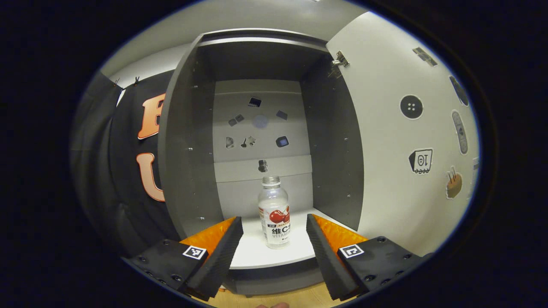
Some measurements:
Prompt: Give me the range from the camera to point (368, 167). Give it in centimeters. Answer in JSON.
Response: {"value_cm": 24.2}

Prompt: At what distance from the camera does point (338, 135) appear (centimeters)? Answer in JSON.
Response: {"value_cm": 34.4}

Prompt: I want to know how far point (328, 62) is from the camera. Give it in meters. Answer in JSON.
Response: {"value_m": 0.295}

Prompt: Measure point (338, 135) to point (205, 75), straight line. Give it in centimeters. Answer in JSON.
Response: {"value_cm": 43.9}

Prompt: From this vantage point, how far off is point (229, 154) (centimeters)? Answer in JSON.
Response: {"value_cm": 47.2}

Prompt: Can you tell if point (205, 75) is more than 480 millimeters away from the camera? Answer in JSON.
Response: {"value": false}

